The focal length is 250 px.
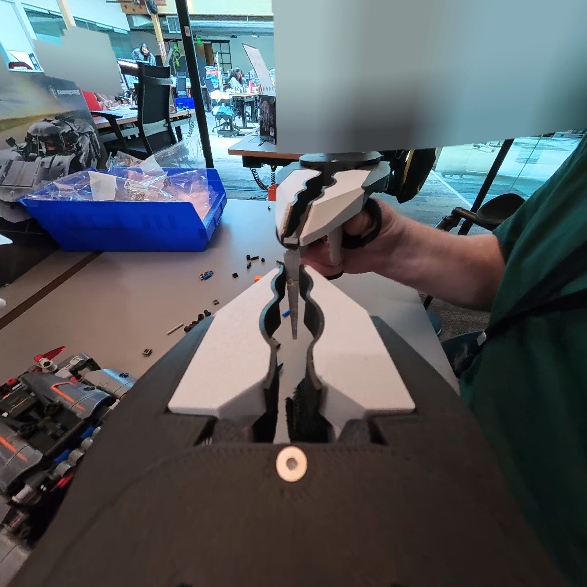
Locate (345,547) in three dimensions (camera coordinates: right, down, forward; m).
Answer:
(0.008, 0.041, 0.039)

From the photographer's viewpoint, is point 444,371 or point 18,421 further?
point 444,371

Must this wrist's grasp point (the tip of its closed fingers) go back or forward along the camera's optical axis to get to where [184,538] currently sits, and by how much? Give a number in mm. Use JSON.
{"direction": "back", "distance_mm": 111}

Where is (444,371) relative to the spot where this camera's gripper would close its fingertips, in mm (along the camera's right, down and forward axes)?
(181, 109, 143)

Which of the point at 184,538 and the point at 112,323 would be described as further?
the point at 112,323

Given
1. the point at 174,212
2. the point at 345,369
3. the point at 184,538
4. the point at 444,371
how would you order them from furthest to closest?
the point at 174,212 → the point at 444,371 → the point at 345,369 → the point at 184,538

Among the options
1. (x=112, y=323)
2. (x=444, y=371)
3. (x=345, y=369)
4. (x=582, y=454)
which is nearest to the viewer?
(x=345, y=369)

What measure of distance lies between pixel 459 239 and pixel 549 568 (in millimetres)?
353

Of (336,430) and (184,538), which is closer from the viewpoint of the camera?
(184,538)

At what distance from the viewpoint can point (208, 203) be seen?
53.0 cm

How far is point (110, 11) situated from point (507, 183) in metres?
7.906

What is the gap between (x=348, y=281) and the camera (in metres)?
0.428

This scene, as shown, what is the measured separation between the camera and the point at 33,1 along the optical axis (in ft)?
14.571

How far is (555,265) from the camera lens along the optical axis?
0.699 ft

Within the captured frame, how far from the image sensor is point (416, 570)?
0.122 ft

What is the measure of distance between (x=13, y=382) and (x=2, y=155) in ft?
1.282

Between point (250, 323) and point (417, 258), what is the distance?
0.279 meters

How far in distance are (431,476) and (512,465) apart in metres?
0.240

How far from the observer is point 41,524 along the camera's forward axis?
0.159 metres

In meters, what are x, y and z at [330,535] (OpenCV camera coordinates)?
(0.006, 0.040, 0.041)

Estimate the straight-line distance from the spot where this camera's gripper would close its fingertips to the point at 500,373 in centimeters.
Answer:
22.9

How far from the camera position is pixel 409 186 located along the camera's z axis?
1931 millimetres

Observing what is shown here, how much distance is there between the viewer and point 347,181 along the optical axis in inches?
6.76

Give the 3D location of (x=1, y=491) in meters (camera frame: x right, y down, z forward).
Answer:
(-0.187, 0.126, 0.157)

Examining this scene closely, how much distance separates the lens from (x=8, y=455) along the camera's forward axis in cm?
16.4

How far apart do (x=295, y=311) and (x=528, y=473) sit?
8.94 inches

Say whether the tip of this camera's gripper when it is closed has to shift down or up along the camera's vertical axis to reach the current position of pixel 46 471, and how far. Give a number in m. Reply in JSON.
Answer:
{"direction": "down", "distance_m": 0.134}
